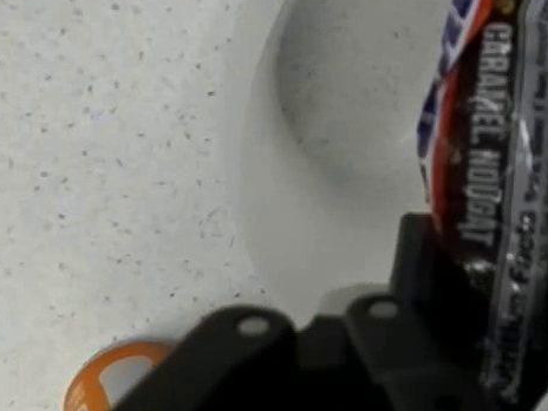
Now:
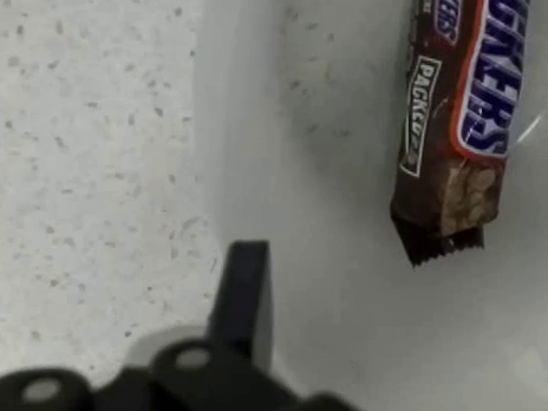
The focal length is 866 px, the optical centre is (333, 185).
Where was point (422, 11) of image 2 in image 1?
moved
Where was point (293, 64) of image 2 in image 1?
[282, 95]
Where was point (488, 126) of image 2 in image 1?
moved
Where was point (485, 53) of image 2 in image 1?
moved
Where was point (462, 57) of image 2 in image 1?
moved
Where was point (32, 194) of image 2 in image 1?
[101, 199]
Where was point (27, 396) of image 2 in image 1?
on the gripper
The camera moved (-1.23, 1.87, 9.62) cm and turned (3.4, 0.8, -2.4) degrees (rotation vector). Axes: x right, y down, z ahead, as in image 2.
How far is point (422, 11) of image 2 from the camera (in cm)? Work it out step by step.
Same point in image 1: it moved, so can't triangulate
Estimated depth ≈ 24.9 cm
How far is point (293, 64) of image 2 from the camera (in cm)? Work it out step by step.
Same point in image 1: (282, 95)
Lens distortion: small
Without the rotation = (282, 95) rotated by (-3.4, -0.8, 2.4) degrees = (273, 144)
Disparity in y = 144 − 64 = 80 px
Pixels from centre = 144 − 185 = -41 px
Depth = (focal length × move down − pixels from centre × move ahead) ÷ disparity = (866 × 1.87 − (-41) × 9.62) ÷ 80 = (1619.42 − (-394.42)) ÷ 80 = 2013.84 ÷ 80 = 25.2 cm
